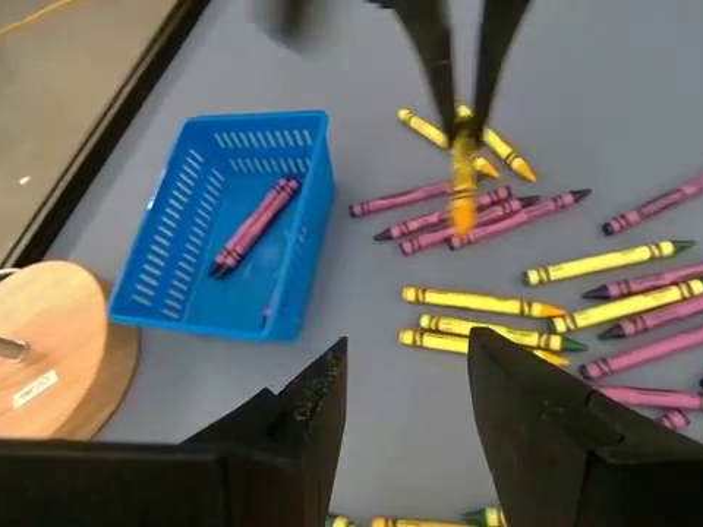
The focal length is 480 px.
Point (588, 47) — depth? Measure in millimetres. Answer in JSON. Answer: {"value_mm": 336}
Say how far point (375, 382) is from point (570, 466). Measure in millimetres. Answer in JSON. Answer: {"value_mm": 221}
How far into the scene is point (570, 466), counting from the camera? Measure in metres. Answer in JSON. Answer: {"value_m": 0.062}
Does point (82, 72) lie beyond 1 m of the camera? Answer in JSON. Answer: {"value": true}
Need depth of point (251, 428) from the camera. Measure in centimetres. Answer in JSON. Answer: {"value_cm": 6.1}
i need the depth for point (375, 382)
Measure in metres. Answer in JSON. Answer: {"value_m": 0.278}
